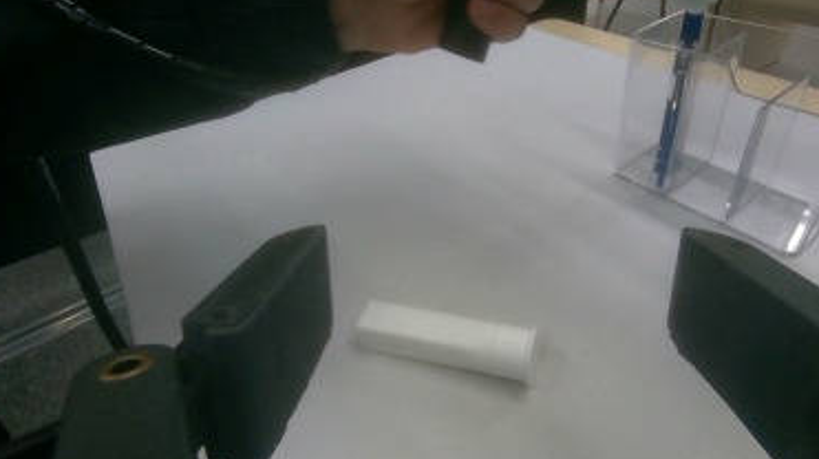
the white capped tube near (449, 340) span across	0.025 meters
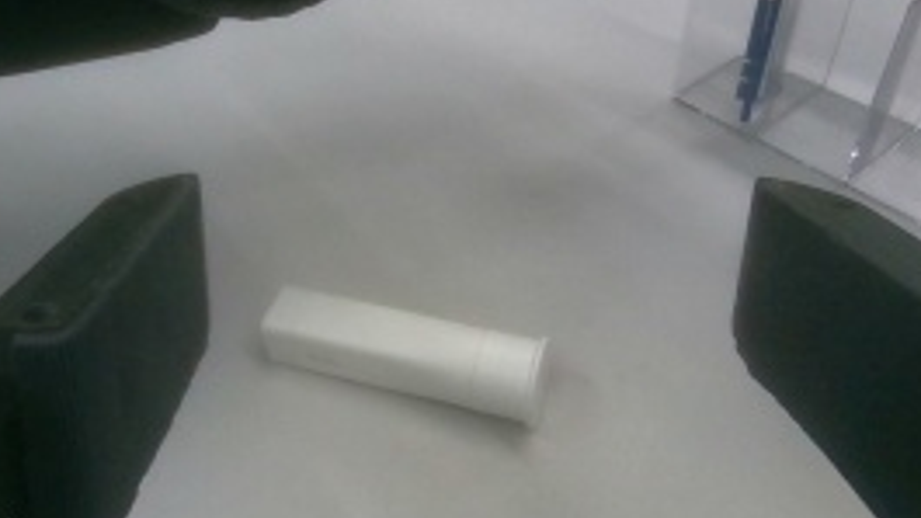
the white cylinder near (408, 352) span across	0.024 meters
